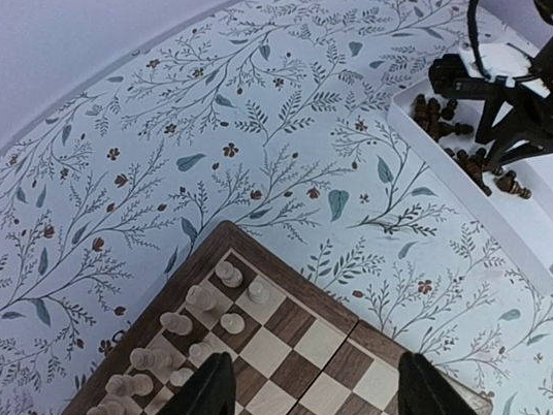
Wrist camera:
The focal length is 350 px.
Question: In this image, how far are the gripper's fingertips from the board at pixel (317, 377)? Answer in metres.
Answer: Looks like 0.17 metres.

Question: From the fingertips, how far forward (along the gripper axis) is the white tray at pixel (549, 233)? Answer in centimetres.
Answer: 21 centimetres or so.

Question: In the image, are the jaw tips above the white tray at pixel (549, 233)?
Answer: No.

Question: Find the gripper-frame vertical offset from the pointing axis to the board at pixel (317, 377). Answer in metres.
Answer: The gripper's vertical error to the board at pixel (317, 377), expressed in its own frame, is 0.14 metres down.

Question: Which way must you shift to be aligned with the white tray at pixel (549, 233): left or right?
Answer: Should be right.

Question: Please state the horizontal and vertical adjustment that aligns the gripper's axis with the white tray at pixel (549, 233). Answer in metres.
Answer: You'd move 0.25 metres to the right and 0.09 metres down.

